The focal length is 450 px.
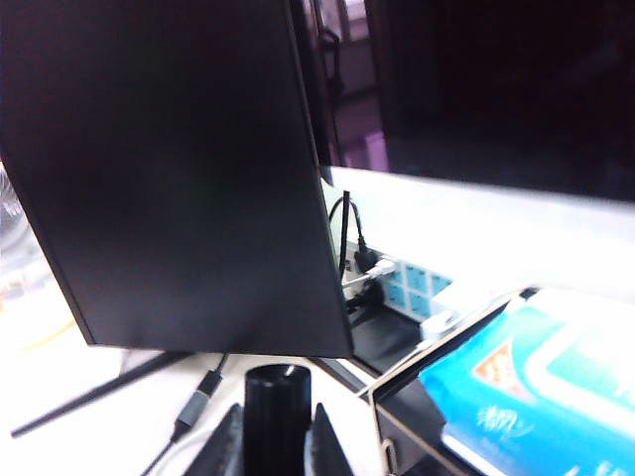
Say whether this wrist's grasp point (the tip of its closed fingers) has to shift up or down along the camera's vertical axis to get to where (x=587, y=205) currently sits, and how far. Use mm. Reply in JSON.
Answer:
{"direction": "up", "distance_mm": 52}

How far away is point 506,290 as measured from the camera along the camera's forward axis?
47.2 centimetres

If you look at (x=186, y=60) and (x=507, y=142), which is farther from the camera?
(x=186, y=60)

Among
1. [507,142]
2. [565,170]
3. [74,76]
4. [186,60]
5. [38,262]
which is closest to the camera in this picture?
[565,170]

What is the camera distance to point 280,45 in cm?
35.8

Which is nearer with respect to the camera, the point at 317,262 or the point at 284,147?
the point at 284,147

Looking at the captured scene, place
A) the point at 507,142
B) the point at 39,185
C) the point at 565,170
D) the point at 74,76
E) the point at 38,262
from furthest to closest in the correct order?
the point at 38,262 → the point at 39,185 → the point at 74,76 → the point at 507,142 → the point at 565,170

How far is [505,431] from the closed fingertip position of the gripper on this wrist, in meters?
0.18

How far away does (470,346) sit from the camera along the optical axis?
0.943 feet

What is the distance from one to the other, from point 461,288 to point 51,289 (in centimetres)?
66.4

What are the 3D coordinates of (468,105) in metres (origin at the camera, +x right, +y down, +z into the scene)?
(0.081, -0.073, 0.253)

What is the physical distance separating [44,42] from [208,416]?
412mm

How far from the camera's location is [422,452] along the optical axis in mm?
296

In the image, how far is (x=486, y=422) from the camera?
243 millimetres

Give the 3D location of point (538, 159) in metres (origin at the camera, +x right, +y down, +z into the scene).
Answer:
(0.109, -0.039, 0.231)

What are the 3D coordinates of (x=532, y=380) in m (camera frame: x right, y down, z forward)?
(0.114, 0.078, 0.247)

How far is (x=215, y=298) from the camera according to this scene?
49.5cm

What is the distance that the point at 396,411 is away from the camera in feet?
1.03

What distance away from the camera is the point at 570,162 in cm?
21.9

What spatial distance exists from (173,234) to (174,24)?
0.20 m

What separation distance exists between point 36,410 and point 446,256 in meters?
0.55

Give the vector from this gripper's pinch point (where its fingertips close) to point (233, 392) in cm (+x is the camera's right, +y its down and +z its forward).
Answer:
(-9.7, 14.7, 43.9)

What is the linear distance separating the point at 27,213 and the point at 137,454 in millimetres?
298

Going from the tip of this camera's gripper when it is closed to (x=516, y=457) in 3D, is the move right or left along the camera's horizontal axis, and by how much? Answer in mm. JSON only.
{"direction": "right", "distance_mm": 108}

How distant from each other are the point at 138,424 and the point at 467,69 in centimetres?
49.5

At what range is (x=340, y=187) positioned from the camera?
1.250ft

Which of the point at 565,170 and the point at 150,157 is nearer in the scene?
the point at 565,170
